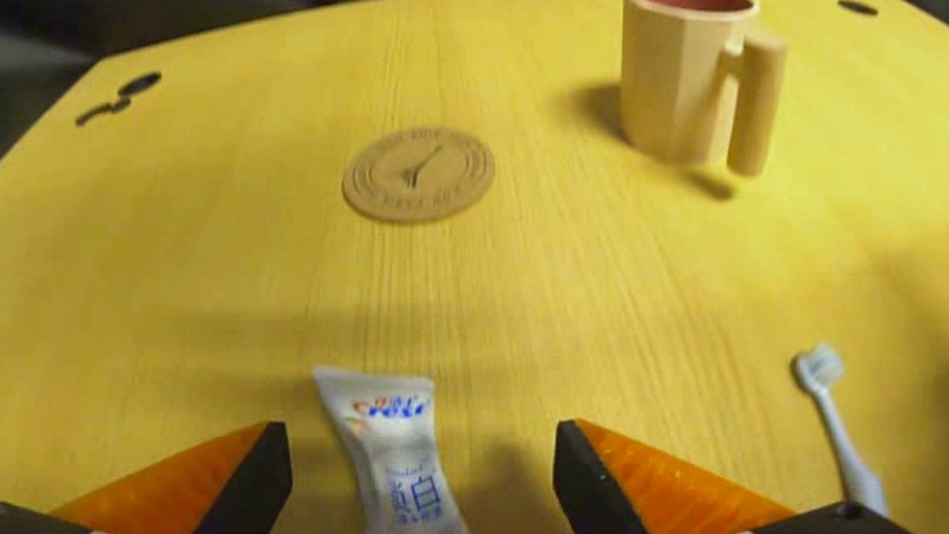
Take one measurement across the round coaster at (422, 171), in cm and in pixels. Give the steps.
Real size ≈ 9.4 cm
Opposite edges: (345, 174), (492, 174)
Apparent size = 492 - 345 = 147 px
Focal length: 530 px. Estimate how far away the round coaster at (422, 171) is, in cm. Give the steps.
Distance = focal length * real size / apparent size = 530 * 9.4 / 147 = 33.9 cm
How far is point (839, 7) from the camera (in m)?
0.478
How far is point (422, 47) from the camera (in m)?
0.497
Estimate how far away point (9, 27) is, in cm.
51.9
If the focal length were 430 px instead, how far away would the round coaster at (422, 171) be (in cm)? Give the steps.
Distance = focal length * real size / apparent size = 430 * 9.4 / 147 = 27.5 cm
